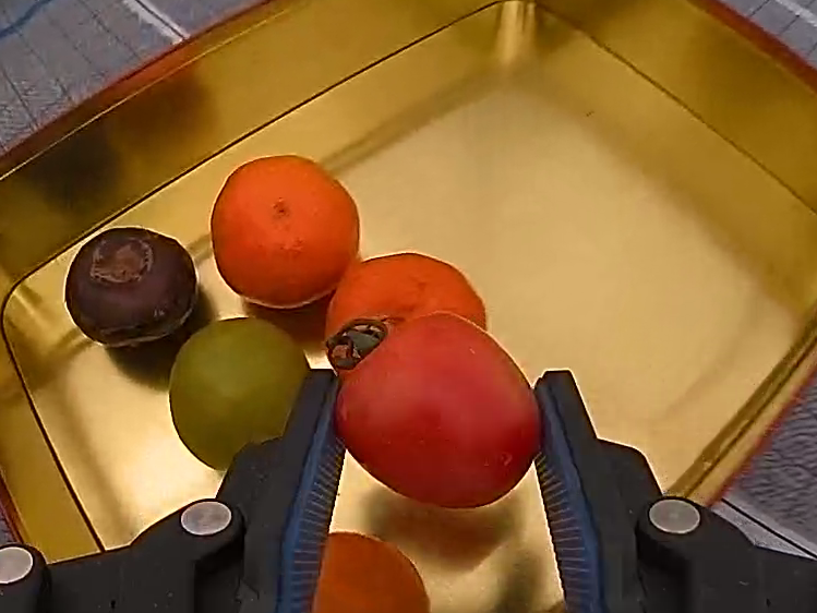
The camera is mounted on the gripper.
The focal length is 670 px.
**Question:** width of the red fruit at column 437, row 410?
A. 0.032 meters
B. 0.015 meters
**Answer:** A. 0.032 meters

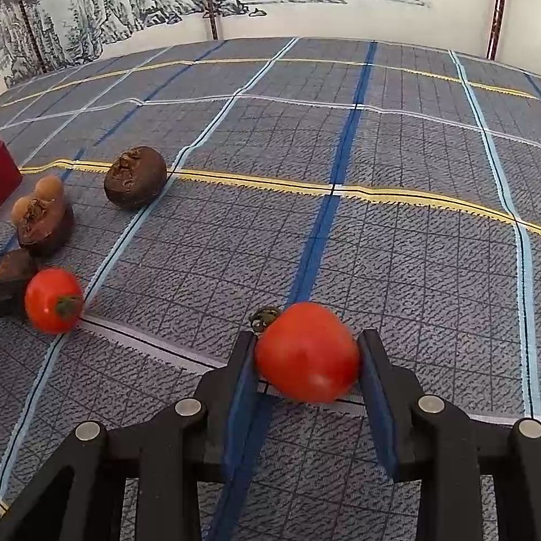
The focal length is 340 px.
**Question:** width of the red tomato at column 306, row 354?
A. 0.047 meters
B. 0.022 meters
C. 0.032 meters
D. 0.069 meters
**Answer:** C. 0.032 meters

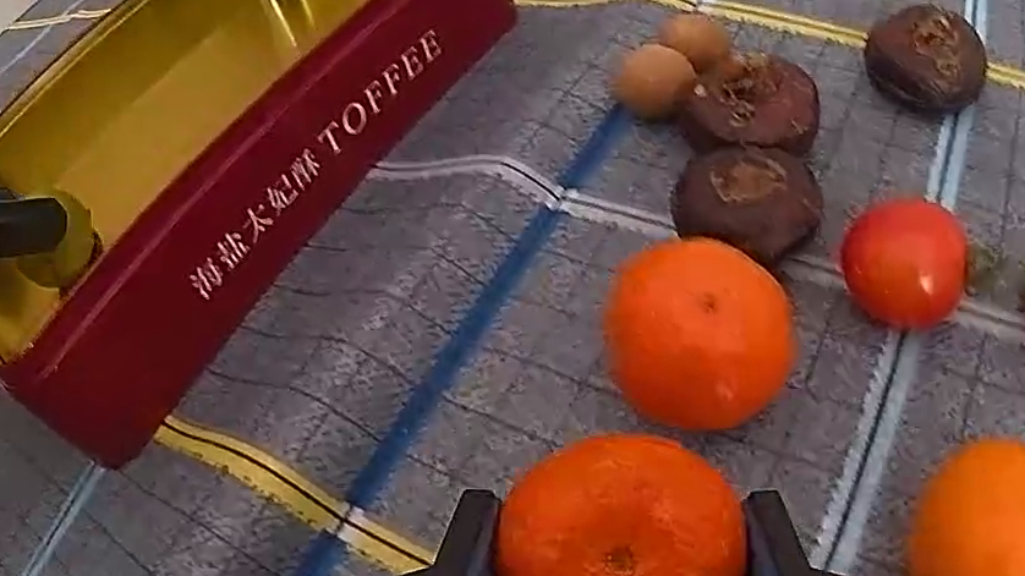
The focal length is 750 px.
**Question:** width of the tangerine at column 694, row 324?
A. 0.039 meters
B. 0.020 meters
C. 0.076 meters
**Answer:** A. 0.039 meters

